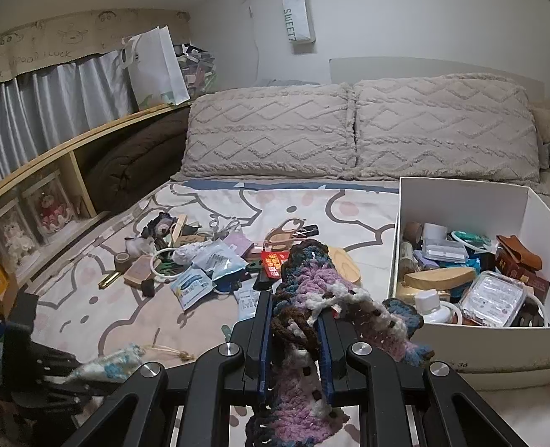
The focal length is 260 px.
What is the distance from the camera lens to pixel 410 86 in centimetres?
70.2

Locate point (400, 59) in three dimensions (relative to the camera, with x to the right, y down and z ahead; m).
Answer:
(0.577, -0.794, 0.945)

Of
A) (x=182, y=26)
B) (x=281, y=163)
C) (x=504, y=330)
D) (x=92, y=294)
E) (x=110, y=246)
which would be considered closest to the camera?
(x=504, y=330)

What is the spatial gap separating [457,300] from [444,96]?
72.1 centimetres

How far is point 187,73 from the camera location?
1.00 metres

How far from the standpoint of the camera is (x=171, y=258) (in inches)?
19.65

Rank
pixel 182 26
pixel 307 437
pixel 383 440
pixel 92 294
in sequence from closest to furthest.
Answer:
pixel 383 440 → pixel 307 437 → pixel 92 294 → pixel 182 26

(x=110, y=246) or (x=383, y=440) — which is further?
(x=110, y=246)

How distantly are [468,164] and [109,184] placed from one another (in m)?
1.14

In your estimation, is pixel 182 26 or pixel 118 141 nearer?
pixel 118 141

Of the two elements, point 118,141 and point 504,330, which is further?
point 118,141

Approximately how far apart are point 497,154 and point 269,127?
30.41 inches

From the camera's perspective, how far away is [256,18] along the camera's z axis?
110.3cm

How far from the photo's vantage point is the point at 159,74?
898mm

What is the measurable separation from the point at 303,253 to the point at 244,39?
152.8 centimetres

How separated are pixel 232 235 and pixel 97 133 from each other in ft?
2.20

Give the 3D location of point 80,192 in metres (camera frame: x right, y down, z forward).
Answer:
(-0.669, -0.114, 0.700)

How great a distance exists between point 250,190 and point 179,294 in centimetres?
38.2

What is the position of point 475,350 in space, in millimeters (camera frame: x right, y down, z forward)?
(166, 105, 147)

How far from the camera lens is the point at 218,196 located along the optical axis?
0.73 meters

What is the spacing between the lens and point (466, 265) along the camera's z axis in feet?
0.94

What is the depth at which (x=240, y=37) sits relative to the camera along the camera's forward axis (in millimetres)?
1205

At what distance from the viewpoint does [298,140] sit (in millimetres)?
827
